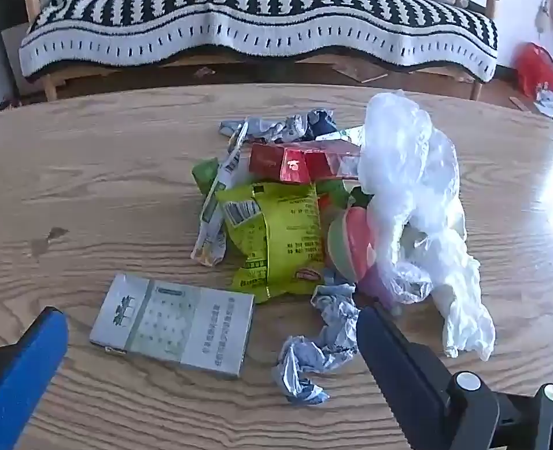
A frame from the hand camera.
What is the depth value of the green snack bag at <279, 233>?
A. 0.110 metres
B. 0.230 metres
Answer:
B.
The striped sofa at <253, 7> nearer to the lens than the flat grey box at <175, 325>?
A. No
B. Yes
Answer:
A.
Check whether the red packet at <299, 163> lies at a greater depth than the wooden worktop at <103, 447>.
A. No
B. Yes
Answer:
B.
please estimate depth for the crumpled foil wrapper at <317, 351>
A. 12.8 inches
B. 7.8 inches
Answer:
B.
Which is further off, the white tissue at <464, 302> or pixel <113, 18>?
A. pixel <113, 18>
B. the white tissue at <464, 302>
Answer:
A.
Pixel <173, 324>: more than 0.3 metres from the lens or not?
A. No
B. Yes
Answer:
A.
